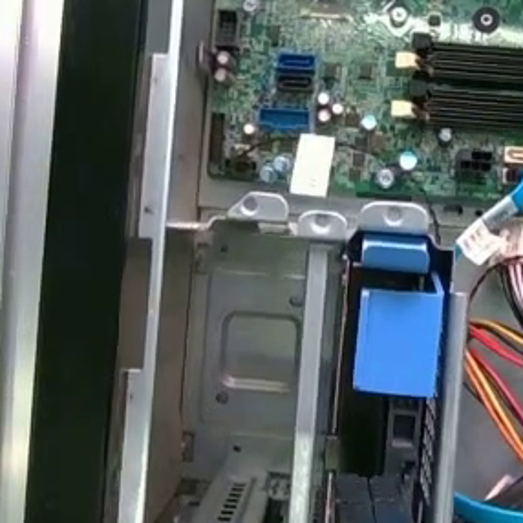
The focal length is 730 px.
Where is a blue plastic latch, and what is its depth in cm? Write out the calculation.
Pixel: (399, 330)
Edge pixels: (393, 393), (403, 291)
Apparent span = √((403 - 393)² + (393 - 291)²) = 102 px
Actual span ≈ 2.6 cm
Distance from the camera = focal length · actual span / apparent span = 730 · 2.6 / 102 = 18.6 cm
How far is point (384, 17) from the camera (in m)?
0.326
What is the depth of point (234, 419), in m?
0.341
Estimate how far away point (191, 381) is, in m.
0.341
